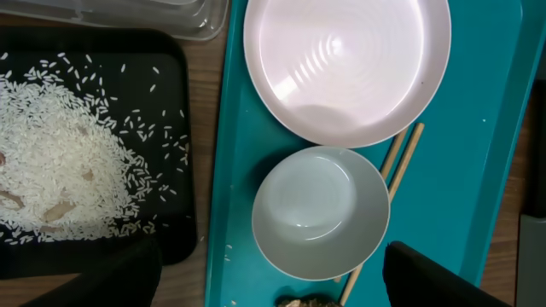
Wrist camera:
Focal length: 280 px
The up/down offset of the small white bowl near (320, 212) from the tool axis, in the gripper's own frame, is 10 cm down.
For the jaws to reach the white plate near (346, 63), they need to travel 7 cm to the right, 3 cm up and 20 cm forward.
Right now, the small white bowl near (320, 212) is 19 cm from the gripper tips.
